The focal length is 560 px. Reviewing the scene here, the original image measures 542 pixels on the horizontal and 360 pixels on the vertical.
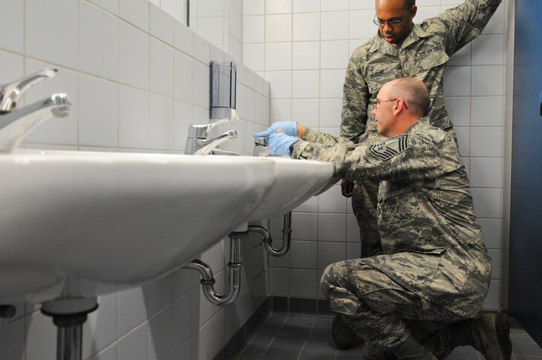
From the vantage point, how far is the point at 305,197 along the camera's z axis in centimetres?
150

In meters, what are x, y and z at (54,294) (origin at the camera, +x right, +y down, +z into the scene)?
(-0.23, 0.12, 0.59)

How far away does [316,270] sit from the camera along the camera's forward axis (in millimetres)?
2930

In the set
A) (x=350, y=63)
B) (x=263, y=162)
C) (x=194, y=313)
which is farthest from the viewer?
(x=350, y=63)

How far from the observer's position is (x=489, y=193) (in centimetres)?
275

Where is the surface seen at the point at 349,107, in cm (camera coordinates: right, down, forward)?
(38, -35, 268)

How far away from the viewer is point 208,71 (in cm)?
189

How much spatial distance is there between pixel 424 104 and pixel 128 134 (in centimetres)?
115

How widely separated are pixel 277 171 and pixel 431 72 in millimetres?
1808

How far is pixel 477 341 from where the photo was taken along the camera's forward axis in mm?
2049

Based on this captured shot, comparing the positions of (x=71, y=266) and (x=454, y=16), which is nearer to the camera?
(x=71, y=266)

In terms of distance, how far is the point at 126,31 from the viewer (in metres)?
1.30

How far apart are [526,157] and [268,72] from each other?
1.32 m

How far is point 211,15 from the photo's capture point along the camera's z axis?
2.42 metres

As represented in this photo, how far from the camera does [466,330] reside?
206 cm

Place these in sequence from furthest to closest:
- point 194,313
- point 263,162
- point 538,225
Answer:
point 538,225
point 194,313
point 263,162

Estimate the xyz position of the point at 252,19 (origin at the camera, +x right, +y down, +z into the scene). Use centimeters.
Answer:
(-10, -85, 297)

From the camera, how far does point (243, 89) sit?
2.38 m

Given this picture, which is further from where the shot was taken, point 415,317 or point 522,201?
point 522,201

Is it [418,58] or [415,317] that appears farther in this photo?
[418,58]

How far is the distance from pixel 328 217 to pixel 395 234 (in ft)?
3.07

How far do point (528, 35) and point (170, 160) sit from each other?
2279 mm

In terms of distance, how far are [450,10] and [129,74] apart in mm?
1807
